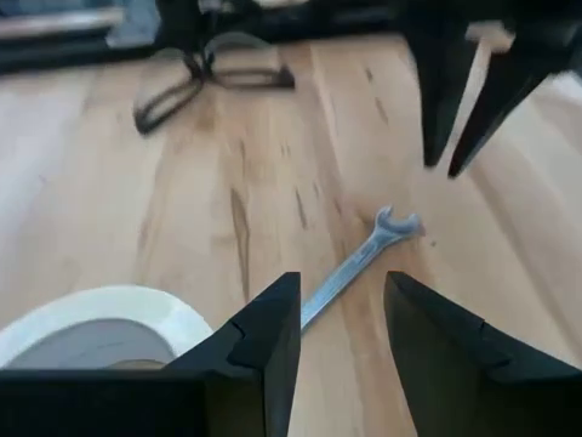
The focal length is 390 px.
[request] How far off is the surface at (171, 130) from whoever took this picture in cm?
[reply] About 34 centimeters.
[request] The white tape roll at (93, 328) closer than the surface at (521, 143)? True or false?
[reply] True.
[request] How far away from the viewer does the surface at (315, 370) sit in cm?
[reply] About 18 centimeters.
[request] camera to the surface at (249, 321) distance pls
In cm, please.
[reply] About 7 centimeters.
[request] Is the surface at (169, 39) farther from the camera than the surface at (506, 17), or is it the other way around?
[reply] The surface at (169, 39).
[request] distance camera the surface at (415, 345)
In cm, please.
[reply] About 9 centimeters.
